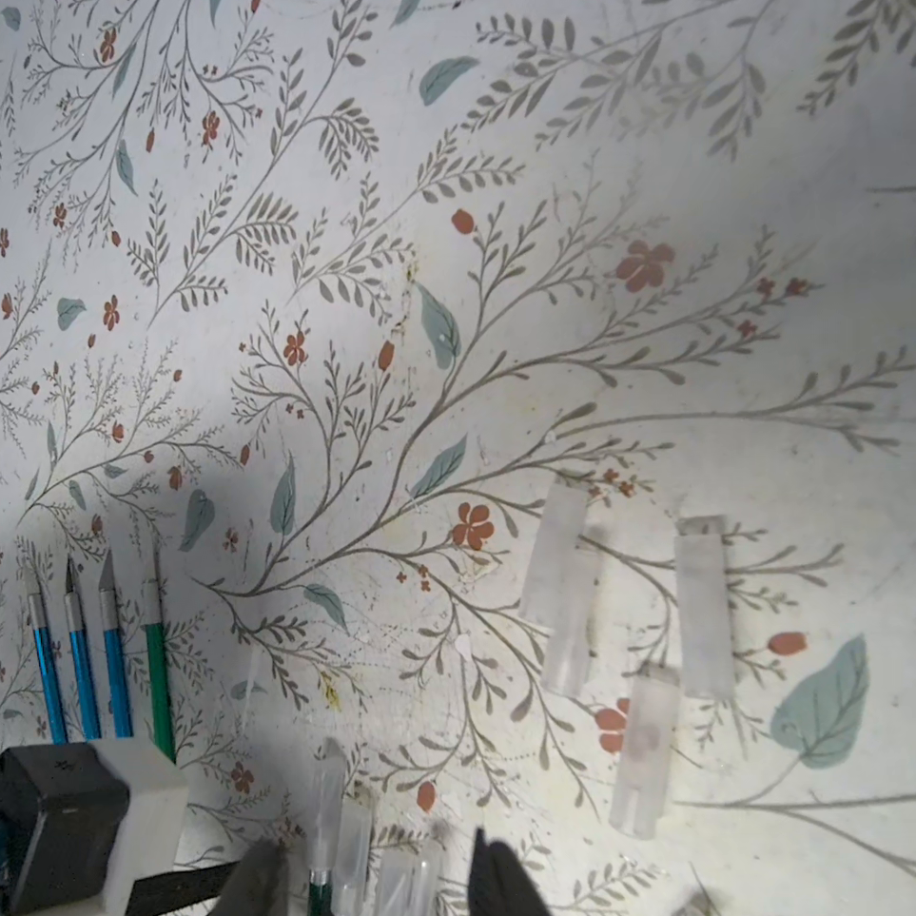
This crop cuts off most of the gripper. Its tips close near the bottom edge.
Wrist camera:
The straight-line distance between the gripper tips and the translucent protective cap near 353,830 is 17.3cm.
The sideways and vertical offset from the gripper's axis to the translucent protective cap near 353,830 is 1.4cm left and 13.1cm down.
